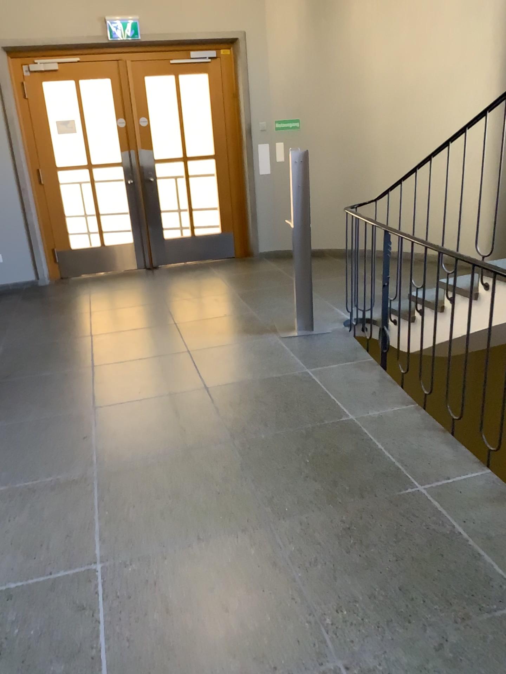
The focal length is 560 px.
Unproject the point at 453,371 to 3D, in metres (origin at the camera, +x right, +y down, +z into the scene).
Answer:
(1.01, 0.21, 2.83)

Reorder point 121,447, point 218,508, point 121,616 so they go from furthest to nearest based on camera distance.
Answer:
point 121,447, point 218,508, point 121,616

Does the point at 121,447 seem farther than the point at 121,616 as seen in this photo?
Yes

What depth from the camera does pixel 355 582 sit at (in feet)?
6.54

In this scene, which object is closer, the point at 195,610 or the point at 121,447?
the point at 195,610

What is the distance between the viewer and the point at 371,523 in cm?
227

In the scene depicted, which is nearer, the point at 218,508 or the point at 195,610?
the point at 195,610

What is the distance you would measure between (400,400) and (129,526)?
1676 millimetres

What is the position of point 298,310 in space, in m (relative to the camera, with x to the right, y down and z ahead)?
(0.35, -0.14, 4.32)

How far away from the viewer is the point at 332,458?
107 inches

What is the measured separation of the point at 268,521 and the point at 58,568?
2.74 feet

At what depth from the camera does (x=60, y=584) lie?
2068mm

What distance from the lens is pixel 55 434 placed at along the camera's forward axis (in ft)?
10.1

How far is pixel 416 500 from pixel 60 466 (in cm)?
169

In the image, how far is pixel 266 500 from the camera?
96.9 inches

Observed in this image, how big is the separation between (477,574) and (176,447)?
59.7 inches

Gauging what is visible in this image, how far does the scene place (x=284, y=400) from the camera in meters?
3.34

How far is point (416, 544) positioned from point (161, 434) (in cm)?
146

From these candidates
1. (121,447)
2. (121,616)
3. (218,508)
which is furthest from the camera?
(121,447)

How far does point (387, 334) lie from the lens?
11.7 ft

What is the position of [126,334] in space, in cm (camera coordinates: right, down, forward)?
(-101, 4, 457)

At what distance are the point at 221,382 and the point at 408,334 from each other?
3.93ft

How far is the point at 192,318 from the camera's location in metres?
4.83
